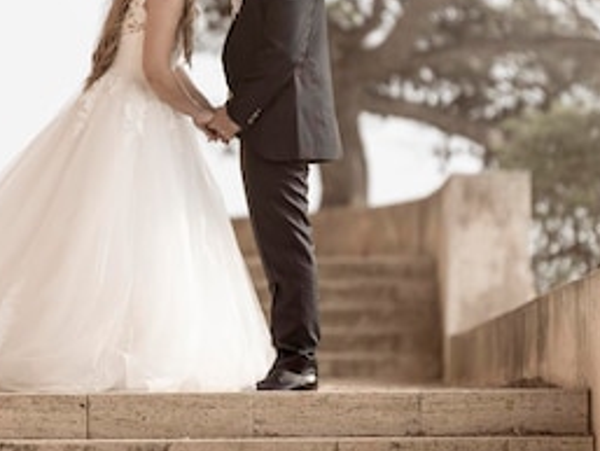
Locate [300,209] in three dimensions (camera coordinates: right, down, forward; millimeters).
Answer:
(0, -63, 9719)

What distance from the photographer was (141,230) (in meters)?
9.85

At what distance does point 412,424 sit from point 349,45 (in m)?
17.3

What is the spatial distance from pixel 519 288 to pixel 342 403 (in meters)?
5.99

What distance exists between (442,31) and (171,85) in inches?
648

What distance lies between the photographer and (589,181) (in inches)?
884

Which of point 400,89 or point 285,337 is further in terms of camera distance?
point 400,89

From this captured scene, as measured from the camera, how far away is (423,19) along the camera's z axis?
26.1 m

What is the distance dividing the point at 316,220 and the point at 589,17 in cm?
440

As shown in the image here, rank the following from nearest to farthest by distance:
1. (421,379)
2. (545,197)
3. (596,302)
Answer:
(596,302) → (421,379) → (545,197)

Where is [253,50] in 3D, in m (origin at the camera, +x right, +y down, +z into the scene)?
(-0.18, -0.68, 9.73)

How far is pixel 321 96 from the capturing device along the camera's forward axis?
973cm

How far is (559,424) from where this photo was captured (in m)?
9.08

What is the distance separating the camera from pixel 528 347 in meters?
10.5

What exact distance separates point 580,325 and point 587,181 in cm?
1345

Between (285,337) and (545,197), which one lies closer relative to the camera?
(285,337)

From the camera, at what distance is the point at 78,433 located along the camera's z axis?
353 inches

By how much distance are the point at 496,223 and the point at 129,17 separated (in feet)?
17.7

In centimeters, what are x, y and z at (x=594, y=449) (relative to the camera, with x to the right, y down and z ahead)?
(103, 78, 890)

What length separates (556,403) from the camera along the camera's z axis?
9083mm

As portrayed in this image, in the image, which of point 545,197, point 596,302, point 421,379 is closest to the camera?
point 596,302

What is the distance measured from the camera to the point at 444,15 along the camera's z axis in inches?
1042
